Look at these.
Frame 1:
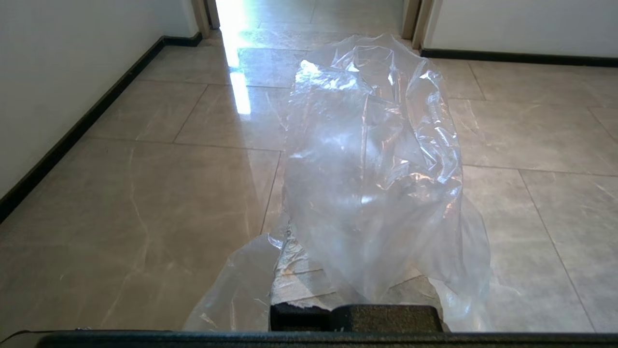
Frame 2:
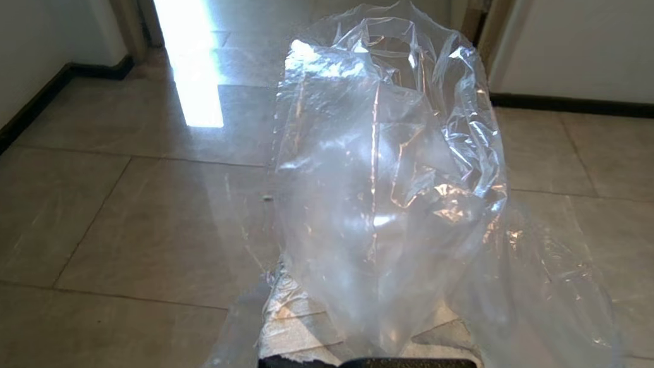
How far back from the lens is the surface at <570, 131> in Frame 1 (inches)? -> approx. 47.9 inches
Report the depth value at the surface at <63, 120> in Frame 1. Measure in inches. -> approx. 43.8 inches
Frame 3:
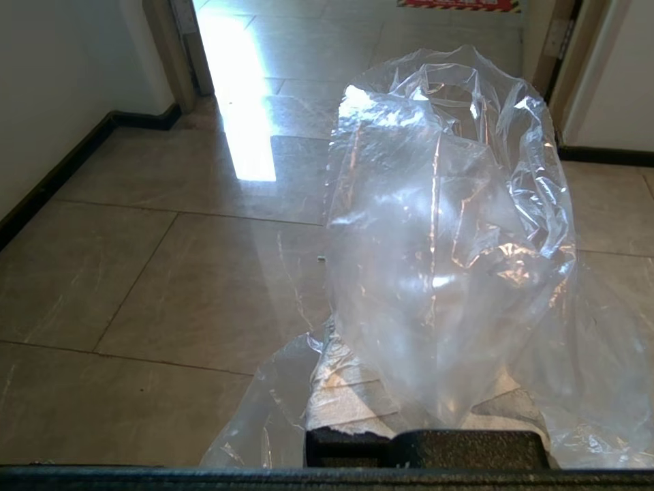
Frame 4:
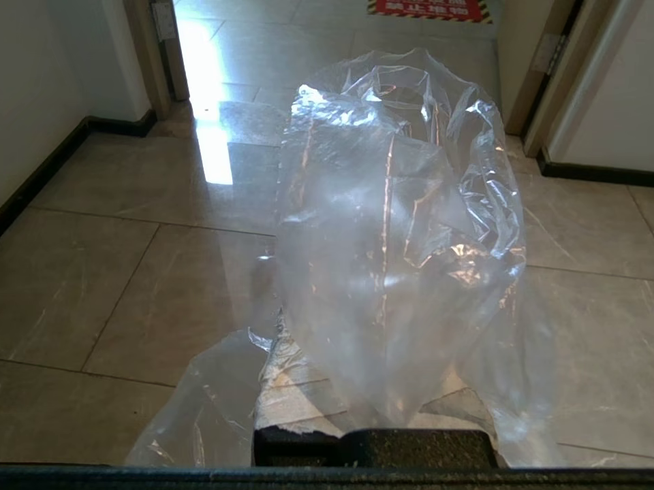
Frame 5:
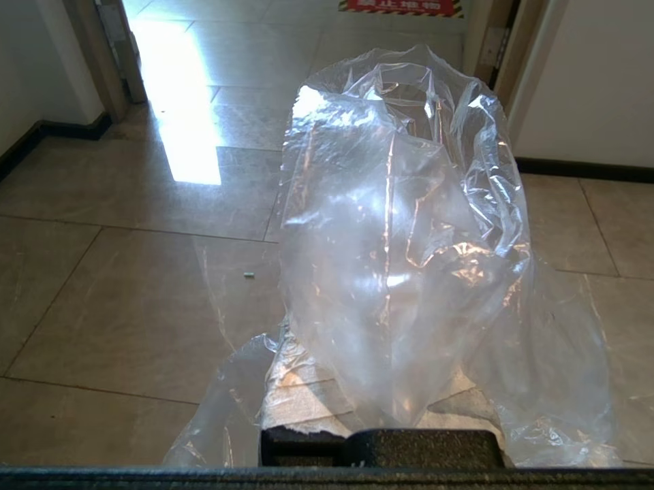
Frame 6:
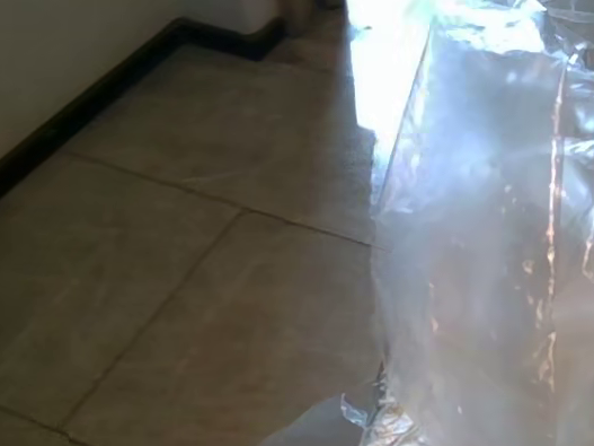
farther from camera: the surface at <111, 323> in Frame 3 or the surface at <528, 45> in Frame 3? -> the surface at <528, 45> in Frame 3
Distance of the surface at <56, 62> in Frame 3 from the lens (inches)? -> approx. 47.7 inches
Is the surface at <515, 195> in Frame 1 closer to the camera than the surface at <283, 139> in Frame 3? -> yes
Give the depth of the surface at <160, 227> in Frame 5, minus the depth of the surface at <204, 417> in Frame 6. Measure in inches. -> 7.6 inches
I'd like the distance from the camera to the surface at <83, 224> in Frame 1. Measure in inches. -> approx. 36.1 inches
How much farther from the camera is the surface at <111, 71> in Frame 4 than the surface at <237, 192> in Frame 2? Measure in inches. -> 7.4 inches
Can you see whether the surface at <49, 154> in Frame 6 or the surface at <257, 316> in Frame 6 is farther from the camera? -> the surface at <49, 154> in Frame 6
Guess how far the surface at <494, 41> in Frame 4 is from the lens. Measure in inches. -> approx. 78.6 inches
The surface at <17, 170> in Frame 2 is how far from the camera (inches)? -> approx. 41.5 inches
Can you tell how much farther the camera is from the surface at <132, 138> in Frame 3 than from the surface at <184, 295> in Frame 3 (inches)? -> approx. 17.2 inches
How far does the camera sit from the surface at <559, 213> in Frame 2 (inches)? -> approx. 40.5 inches
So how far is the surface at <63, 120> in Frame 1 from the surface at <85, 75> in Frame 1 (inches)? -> approx. 8.1 inches
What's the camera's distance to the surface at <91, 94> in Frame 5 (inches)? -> approx. 51.3 inches
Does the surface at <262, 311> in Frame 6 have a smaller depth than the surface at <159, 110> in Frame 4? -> yes
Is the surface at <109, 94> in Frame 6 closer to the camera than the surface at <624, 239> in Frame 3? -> no
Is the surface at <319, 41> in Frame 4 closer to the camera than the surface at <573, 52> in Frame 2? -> no
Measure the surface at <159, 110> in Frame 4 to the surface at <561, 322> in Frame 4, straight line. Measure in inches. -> approx. 49.9 inches
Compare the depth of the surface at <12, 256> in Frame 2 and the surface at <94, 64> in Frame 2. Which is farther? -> the surface at <94, 64> in Frame 2
